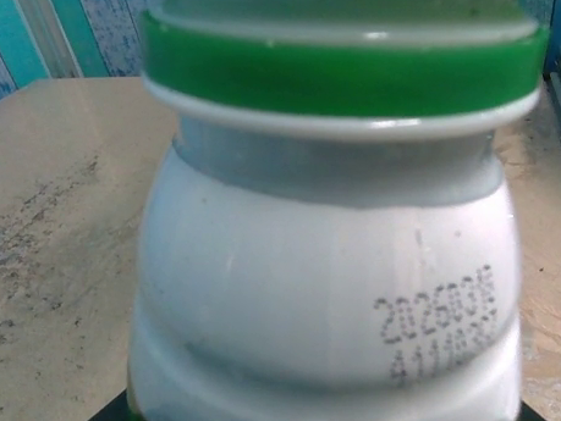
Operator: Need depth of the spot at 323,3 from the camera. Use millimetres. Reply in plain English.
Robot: The spot at 323,3 is at a depth of 46 millimetres.
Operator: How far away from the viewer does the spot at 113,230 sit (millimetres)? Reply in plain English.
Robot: The camera is separated from the spot at 113,230 by 384 millimetres.
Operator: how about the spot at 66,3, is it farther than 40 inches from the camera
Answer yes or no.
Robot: No
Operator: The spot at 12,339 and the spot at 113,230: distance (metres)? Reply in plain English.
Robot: Going straight from the spot at 12,339 to the spot at 113,230 covers 0.109 metres.
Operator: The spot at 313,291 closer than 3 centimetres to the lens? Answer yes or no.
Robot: No
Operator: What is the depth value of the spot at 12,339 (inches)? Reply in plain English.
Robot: In this image, the depth of the spot at 12,339 is roughly 11.9 inches.
